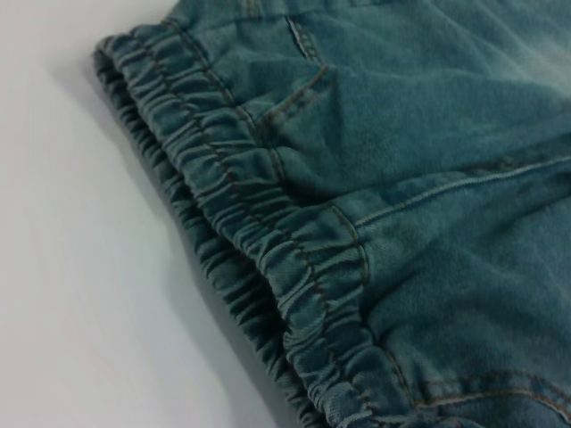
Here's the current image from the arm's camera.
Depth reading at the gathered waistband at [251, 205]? about 21.1cm
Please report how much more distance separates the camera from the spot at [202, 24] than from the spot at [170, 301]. about 3.6cm
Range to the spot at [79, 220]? about 20.8cm
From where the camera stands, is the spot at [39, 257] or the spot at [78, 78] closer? the spot at [39, 257]
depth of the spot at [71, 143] about 22.3cm
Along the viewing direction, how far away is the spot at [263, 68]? about 23.7cm
